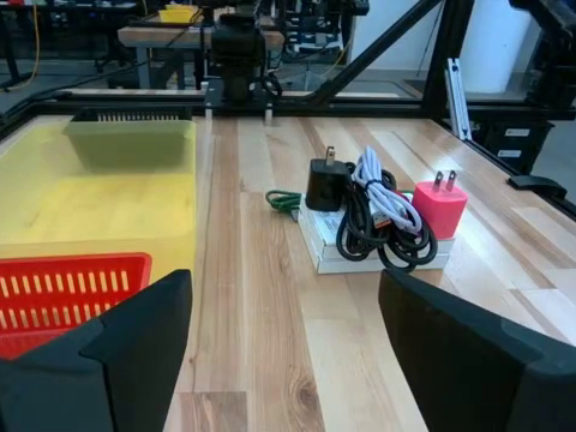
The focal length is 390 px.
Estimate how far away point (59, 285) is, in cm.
25.9
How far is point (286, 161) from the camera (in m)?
0.549
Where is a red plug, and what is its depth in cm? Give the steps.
Pixel: (438, 202)
Opposite edges: (429, 181), (456, 227)
Size in pixels = √((456 - 429)² + (227 - 181)²) = 53 px
True size ≈ 4.3 cm
Depth = focal length · true size / size in pixels = 390 · 4.3 / 53 = 31.6 cm
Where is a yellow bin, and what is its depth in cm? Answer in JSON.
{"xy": [84, 192], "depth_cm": 45.5}
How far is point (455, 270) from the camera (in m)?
0.347
